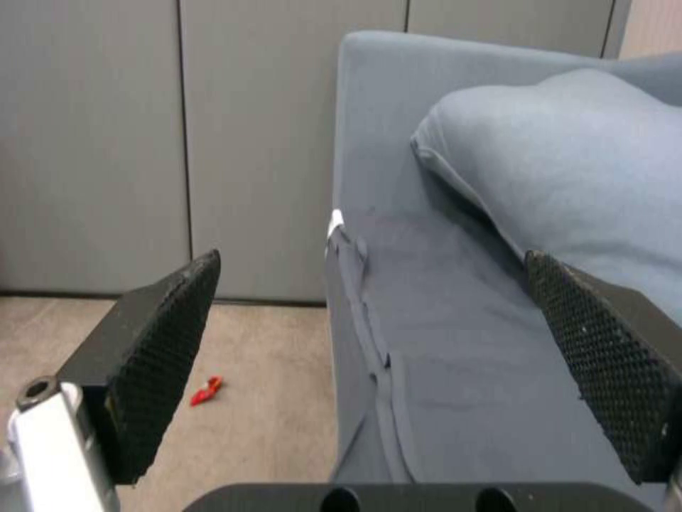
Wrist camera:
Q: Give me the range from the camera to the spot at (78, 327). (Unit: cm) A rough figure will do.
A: It's 87 cm away.
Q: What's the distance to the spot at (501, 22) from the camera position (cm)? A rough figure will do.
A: Roughly 83 cm.
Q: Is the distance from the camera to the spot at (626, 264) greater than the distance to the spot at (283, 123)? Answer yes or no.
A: no
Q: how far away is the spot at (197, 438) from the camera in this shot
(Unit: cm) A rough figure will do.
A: Roughly 64 cm.
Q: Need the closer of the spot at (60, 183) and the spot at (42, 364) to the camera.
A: The spot at (42, 364), by the look of it.
